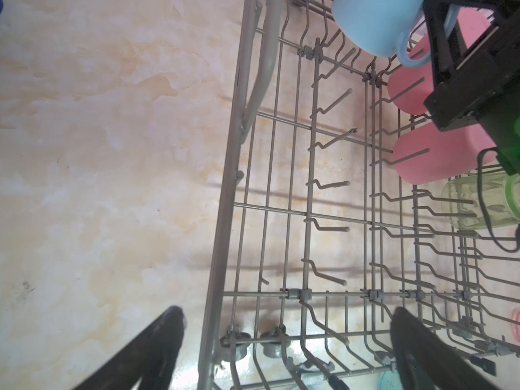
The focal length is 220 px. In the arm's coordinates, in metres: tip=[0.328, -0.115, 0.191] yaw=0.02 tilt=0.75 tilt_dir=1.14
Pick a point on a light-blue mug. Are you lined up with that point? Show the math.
Light-blue mug: at (376, 23)
Spot straight below the gripper: (224, 270)
Error right in the image ≈ 0.105 m
Error up in the image ≈ 0.215 m
Image right, in the arm's axes = (cos(yaw), sin(yaw)) = (cos(0.02), sin(0.02)) = (1.000, 0.020)
Image up, in the arm's axes = (-sin(yaw), cos(yaw)) = (-0.020, 1.000)
Move = error right * image right + error up * image up = 0.105 * (1.000, 0.020) + 0.215 * (-0.020, 1.000) = (0.101, 0.217) m
New position = tip + move = (0.328, -0.115) + (0.101, 0.217) = (0.429, 0.102) m
Distance to move = sqrt(0.101^2 + 0.217^2) = 0.239 m
Lined up (within 0.02 m)? 0.239 >= 0.02, so no
